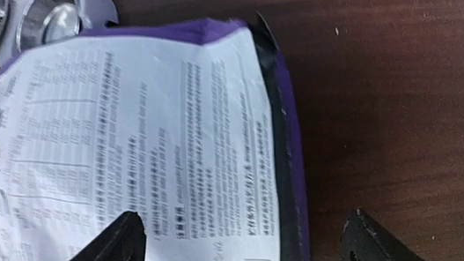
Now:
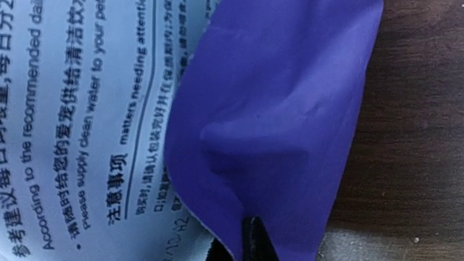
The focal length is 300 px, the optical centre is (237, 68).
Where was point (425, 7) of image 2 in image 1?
[321, 148]
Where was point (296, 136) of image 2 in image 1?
hidden
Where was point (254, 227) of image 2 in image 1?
on the gripper
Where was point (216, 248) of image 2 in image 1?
on the gripper
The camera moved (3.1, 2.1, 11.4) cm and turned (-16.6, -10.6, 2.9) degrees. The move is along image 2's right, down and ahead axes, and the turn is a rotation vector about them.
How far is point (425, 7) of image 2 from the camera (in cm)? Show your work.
In image 1: (321, 148)
Lens distortion: too large to triangulate
Estimated depth ≈ 11.3 cm
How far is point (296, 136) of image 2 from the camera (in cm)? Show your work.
In image 1: hidden, so can't triangulate
Estimated depth ≈ 9.9 cm
